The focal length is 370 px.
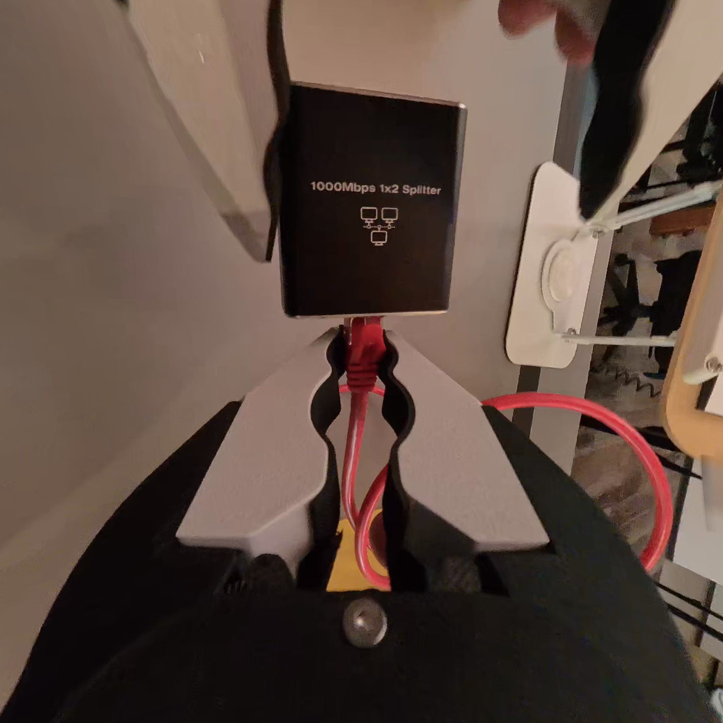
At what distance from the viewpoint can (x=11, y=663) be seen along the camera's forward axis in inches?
8.07

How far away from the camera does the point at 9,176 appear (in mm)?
179

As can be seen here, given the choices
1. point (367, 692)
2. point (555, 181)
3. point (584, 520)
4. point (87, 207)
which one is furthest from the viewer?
point (555, 181)

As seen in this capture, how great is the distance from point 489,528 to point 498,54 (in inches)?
17.23

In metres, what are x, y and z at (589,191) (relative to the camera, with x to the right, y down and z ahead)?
(0.062, -0.046, 0.101)

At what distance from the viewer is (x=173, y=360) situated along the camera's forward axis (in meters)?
0.23

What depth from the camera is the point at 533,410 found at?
48.3 cm

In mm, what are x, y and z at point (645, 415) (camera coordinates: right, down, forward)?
(2178, 427, 2797)

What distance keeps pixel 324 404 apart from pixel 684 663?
0.08m

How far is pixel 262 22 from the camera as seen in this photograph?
0.200 ft

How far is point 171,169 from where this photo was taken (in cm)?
21.6

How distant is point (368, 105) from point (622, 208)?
82.74 inches

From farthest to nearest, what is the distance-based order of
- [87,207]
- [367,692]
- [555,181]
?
1. [555,181]
2. [87,207]
3. [367,692]

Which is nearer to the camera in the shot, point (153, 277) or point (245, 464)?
point (245, 464)

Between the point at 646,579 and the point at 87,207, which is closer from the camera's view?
the point at 646,579

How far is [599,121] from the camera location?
88 millimetres

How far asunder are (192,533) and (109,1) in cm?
26.5

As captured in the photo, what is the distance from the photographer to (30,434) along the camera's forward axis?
19.7 centimetres

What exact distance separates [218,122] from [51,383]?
0.648ft

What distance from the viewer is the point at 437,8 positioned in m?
0.30

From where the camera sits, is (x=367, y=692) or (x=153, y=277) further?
(x=153, y=277)

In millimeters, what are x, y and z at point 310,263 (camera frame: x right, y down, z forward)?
(-14, -26, 101)

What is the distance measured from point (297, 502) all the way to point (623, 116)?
0.347ft
